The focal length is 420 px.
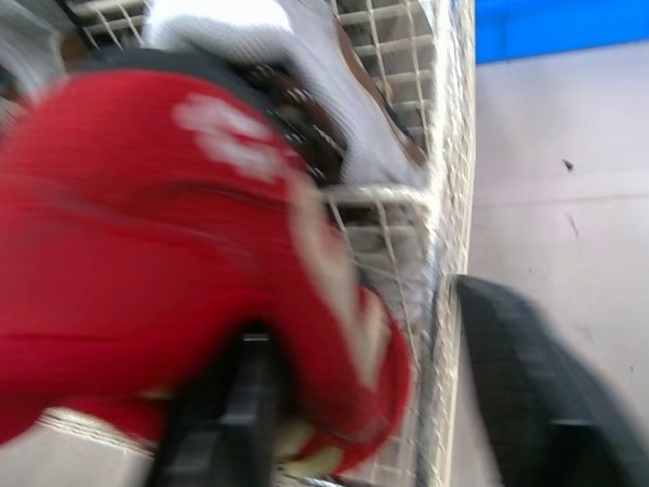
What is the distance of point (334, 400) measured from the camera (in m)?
0.08

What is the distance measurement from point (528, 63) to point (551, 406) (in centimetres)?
37.5

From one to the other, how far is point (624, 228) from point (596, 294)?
0.160ft

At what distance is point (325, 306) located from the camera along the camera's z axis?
7.0cm

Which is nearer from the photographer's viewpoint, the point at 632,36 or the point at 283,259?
the point at 283,259

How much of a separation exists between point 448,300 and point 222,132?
0.07 m

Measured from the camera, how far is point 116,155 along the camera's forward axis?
0.06 m

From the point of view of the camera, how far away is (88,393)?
0.06m

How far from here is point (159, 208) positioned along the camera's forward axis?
64 mm

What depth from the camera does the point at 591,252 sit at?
223 mm

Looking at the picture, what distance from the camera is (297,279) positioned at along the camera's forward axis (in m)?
0.07

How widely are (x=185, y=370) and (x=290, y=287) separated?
0.02m

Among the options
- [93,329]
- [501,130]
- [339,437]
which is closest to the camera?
[93,329]

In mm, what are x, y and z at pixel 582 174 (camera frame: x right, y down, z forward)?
(160, -43, 260)

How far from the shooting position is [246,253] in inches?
2.61

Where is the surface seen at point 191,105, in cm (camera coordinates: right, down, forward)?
(-2.1, -2.2, 6.8)

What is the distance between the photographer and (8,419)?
6.1cm

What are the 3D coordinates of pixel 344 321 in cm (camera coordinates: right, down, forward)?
(0.3, 1.3, 7.3)

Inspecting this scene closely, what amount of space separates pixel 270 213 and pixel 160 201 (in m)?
0.02

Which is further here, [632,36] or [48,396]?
[632,36]

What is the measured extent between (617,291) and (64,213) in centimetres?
23.4

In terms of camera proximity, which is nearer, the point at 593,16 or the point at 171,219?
the point at 171,219

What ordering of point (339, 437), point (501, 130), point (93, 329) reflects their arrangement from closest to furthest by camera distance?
point (93, 329), point (339, 437), point (501, 130)
